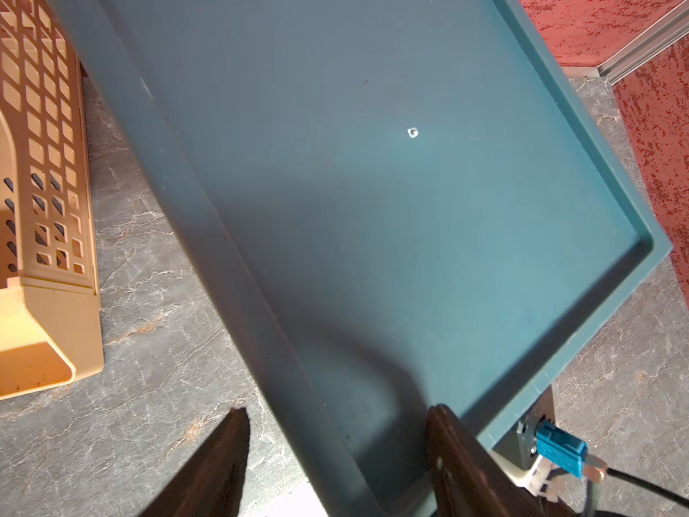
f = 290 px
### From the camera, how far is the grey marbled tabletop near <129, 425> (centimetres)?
25.5 cm.

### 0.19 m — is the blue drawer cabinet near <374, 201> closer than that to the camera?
Yes.

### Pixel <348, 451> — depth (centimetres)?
8.5 cm.

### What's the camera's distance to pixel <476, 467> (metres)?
0.069 m.

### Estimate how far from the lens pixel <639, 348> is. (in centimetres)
43.0 cm.

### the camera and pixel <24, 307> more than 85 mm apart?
Yes.

